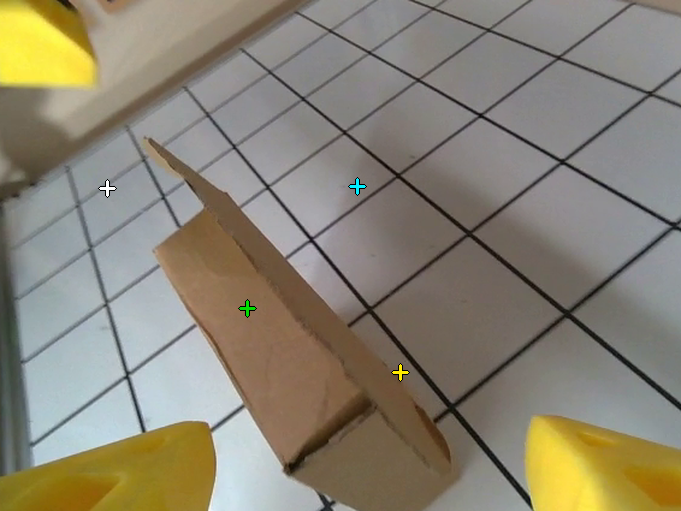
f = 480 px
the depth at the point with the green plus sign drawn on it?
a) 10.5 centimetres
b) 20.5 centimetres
b) 20.5 centimetres
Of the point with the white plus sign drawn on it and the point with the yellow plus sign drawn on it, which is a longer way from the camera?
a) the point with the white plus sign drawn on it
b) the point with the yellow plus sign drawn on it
a) the point with the white plus sign drawn on it
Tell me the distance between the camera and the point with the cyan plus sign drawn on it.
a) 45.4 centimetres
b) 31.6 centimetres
a) 45.4 centimetres
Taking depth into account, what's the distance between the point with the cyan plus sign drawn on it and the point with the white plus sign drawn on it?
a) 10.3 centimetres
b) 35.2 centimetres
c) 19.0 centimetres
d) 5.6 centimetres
b) 35.2 centimetres
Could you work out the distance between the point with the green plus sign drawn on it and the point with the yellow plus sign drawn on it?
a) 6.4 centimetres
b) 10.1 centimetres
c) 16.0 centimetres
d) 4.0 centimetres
c) 16.0 centimetres
